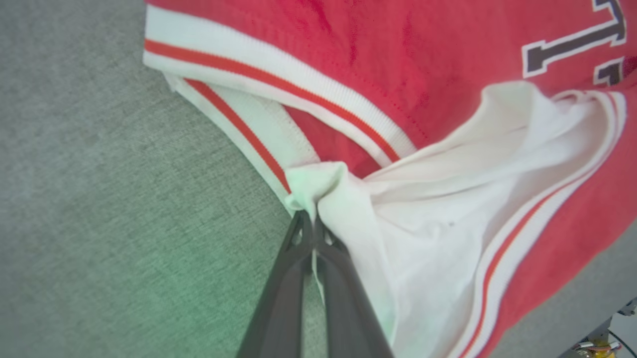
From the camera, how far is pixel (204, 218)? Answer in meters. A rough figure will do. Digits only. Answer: 0.11
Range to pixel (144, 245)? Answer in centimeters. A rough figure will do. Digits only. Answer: 11
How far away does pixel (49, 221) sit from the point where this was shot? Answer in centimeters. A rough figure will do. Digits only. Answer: 10
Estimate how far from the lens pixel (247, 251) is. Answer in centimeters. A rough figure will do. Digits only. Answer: 11
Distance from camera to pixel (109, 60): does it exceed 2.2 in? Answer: Yes.
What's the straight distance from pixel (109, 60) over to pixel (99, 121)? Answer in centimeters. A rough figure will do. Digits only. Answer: 3
